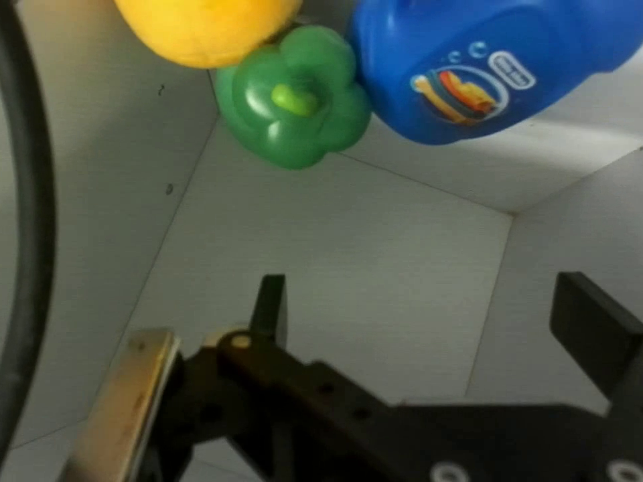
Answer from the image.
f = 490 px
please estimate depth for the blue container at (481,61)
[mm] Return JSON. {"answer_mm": 149}
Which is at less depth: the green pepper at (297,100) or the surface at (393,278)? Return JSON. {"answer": "green pepper at (297,100)"}
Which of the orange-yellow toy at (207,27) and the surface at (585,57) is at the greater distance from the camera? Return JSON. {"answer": "orange-yellow toy at (207,27)"}
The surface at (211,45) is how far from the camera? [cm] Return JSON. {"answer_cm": 17.6}
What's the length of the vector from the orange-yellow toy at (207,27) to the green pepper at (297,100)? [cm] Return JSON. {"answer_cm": 3.8}
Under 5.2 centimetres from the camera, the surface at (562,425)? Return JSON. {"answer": false}
